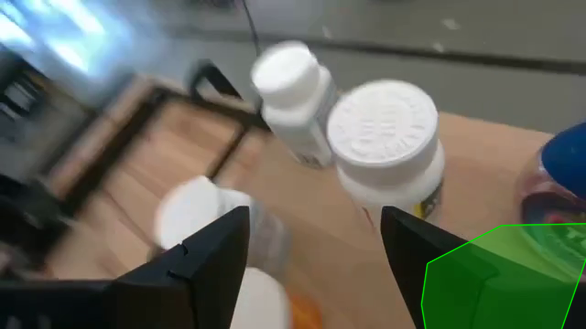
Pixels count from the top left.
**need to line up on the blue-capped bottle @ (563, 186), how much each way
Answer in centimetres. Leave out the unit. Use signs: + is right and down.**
(9.0, -1.1)

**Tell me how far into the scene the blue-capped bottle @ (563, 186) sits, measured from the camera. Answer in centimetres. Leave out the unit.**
10.8

